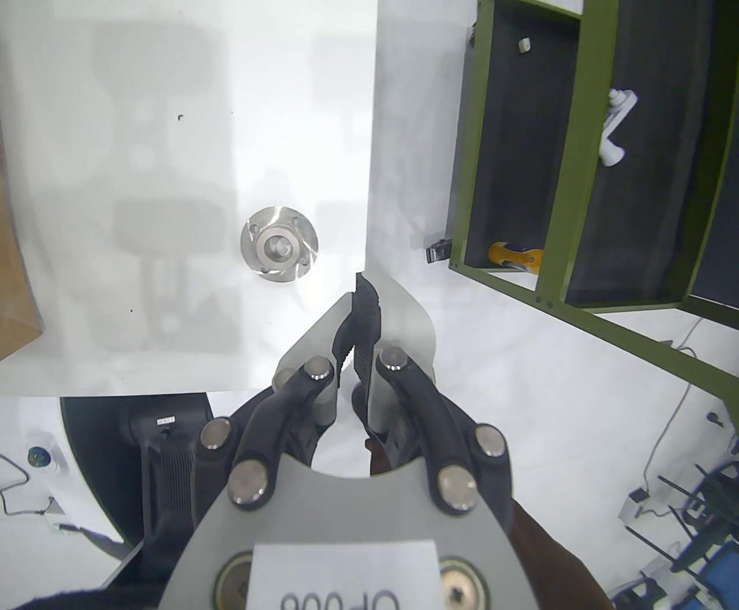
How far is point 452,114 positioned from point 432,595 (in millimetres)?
951

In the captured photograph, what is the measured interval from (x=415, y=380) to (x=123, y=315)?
9.37 inches

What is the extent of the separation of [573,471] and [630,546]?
4.448 ft

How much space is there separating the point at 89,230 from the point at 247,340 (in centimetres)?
13.7

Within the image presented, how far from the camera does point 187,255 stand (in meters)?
0.204

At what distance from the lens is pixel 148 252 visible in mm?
199

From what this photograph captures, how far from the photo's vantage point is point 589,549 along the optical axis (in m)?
1.654

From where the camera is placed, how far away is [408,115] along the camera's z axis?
2.445 ft

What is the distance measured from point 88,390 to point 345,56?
33.1cm

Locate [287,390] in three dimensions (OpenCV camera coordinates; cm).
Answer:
(-2.1, 2.7, 8.0)

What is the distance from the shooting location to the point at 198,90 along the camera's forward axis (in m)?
0.171

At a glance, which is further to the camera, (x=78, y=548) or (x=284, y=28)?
(x=78, y=548)

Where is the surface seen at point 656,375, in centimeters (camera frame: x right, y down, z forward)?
(154.3, 41.7, 129.8)

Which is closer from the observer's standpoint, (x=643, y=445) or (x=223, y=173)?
(x=223, y=173)

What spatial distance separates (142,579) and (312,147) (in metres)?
0.940

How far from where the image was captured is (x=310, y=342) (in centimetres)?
9.9

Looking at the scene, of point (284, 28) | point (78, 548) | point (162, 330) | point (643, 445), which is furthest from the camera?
point (643, 445)

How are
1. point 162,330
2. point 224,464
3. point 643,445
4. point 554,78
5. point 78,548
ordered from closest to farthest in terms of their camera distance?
point 224,464 → point 162,330 → point 554,78 → point 78,548 → point 643,445

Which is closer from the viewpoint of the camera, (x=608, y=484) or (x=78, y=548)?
(x=78, y=548)

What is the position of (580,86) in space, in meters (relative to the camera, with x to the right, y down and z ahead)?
(0.339, -0.317, 0.385)

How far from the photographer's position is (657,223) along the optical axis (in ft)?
1.661

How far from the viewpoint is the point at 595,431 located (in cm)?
132.5

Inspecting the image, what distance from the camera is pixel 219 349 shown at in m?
0.231
